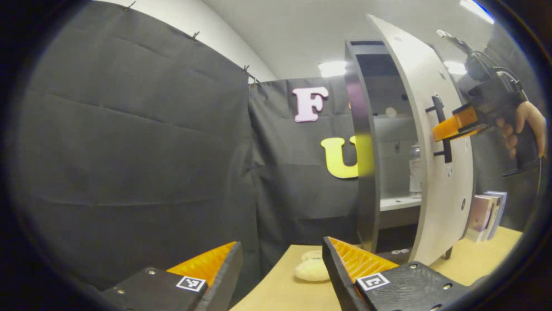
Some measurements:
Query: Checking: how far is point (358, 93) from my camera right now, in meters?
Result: about 0.543 meters
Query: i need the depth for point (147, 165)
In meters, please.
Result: about 0.581 meters
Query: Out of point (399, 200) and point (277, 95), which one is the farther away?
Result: point (277, 95)
